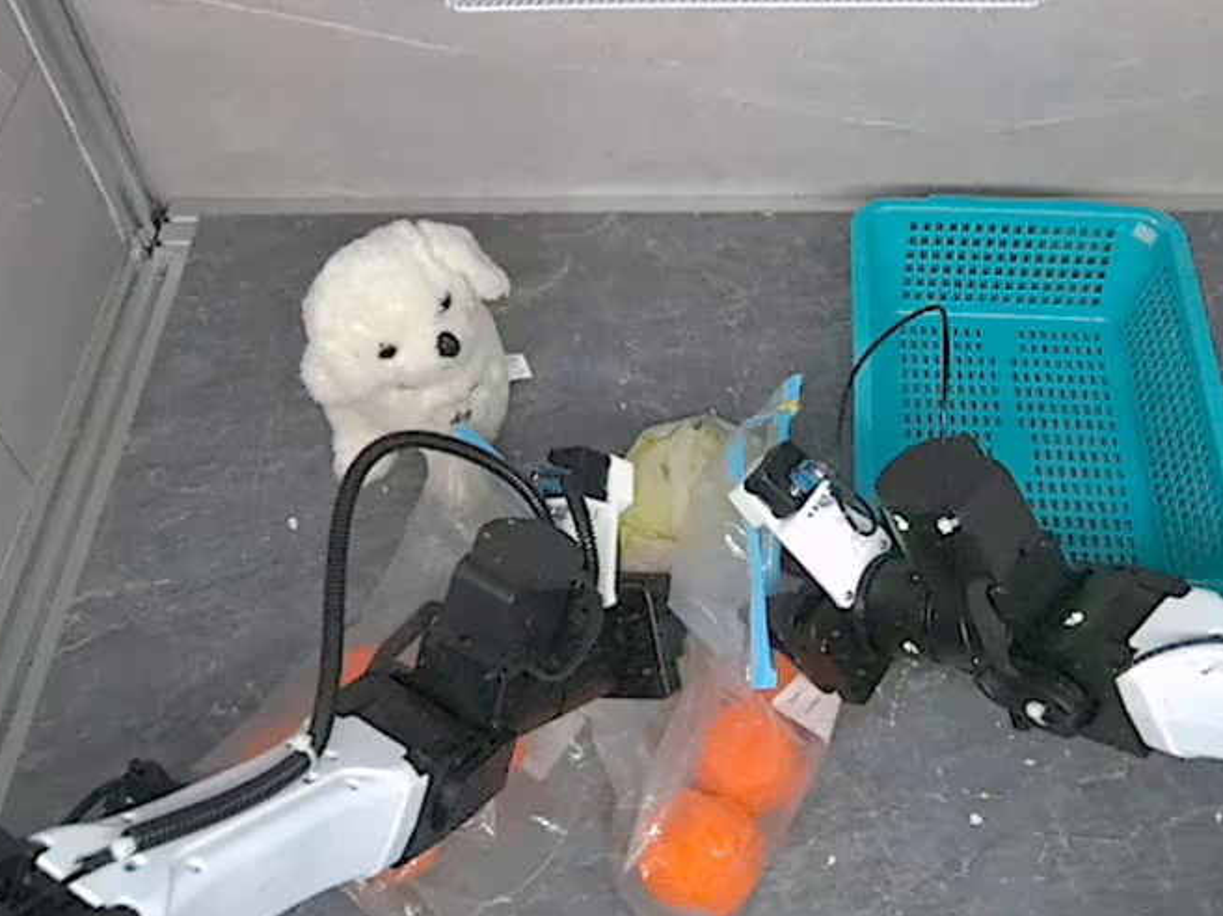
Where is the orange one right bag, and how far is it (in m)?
(743, 760), 0.839 m
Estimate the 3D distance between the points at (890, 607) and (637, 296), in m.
0.495
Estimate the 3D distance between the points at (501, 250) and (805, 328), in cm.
28.5
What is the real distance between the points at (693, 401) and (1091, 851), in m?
0.442
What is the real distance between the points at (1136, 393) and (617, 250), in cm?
45.5
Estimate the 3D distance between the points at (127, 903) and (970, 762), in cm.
58.5
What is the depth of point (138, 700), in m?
0.939
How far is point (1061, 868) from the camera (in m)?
0.863
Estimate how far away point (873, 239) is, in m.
1.076
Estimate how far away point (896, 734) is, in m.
0.918
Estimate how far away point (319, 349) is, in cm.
90.7
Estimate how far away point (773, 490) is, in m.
0.739
